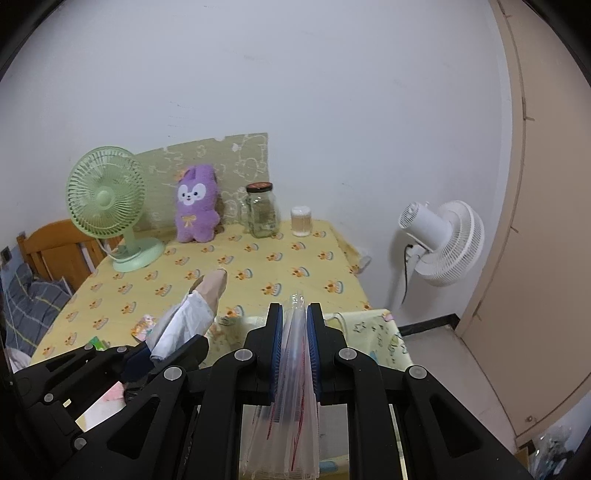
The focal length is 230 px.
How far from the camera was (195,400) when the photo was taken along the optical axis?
0.063m

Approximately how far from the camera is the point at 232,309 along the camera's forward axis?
1.245 ft

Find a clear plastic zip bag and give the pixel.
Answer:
(294, 355)

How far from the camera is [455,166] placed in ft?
2.168

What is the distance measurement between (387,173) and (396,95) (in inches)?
10.80

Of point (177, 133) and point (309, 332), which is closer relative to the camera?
point (309, 332)

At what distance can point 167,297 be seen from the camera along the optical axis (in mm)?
404

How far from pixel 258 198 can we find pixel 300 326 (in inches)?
19.55

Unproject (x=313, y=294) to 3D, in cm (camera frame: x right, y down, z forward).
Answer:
(3.7, 7.5, 41.1)

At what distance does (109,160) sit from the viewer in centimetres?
33.7

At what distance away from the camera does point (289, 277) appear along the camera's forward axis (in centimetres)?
45.6

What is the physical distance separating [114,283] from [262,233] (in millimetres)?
422

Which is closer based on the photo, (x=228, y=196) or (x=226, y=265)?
(x=226, y=265)

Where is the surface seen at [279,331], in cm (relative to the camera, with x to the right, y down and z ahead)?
(-0.6, 3.5, 9.9)

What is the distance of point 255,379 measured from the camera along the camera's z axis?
7.0 centimetres

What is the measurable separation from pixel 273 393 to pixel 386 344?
0.581ft

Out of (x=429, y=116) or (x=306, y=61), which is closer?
(x=306, y=61)

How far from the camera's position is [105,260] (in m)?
0.528
